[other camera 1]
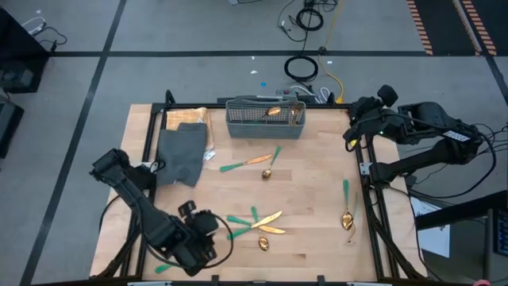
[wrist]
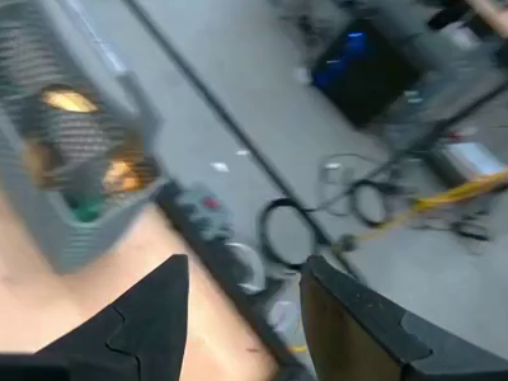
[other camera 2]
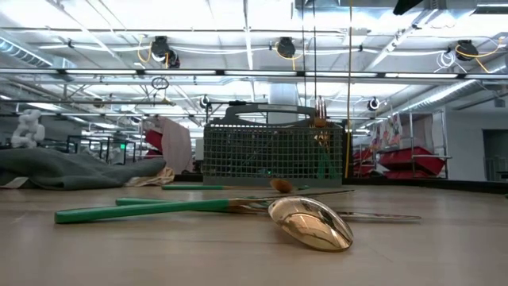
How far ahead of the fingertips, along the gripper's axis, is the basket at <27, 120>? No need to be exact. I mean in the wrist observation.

336mm along the approach axis.

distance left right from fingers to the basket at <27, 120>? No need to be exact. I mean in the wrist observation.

Close to 201mm left.

